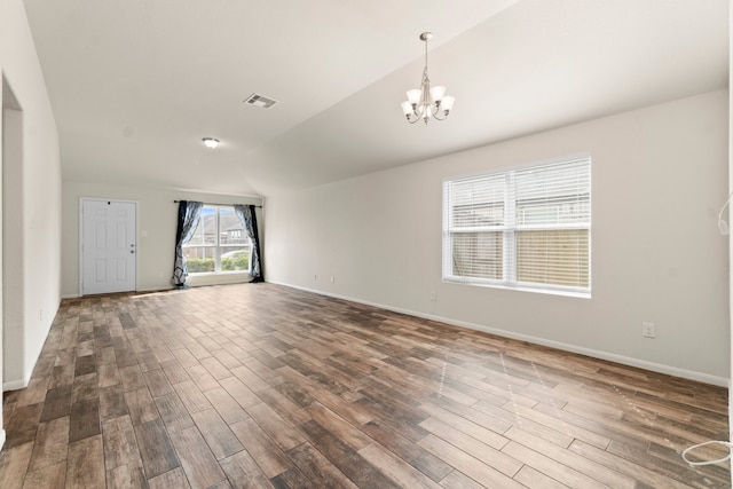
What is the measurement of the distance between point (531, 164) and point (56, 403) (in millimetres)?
4789

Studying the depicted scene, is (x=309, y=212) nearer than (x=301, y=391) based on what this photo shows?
No

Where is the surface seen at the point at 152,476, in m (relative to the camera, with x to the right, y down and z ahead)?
(-1.06, 1.15, 1.60)

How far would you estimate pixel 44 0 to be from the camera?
2.23m

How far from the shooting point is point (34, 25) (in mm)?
2514

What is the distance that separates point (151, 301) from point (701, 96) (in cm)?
792

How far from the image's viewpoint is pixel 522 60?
9.03 ft

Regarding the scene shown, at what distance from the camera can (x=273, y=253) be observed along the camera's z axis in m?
8.68

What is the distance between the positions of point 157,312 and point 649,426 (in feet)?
19.8

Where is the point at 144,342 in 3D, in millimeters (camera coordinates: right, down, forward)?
(-2502, 1112, 3646)

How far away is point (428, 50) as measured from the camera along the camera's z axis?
2836 mm

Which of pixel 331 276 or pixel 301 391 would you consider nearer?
pixel 301 391

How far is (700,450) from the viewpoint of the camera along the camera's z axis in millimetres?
1810

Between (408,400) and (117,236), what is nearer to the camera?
(408,400)

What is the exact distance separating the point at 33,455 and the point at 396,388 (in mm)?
2189

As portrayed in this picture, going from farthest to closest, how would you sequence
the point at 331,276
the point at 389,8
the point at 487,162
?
the point at 331,276 > the point at 487,162 > the point at 389,8

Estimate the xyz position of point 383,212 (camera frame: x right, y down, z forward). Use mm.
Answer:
(282, -545, 5488)

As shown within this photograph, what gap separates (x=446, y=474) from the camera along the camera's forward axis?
1.63 meters

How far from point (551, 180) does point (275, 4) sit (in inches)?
125

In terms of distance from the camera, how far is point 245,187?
8.35 m

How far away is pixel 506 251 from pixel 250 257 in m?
7.06

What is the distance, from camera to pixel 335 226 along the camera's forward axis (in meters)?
6.57

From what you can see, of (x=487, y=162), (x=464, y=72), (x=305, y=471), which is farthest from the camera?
(x=487, y=162)
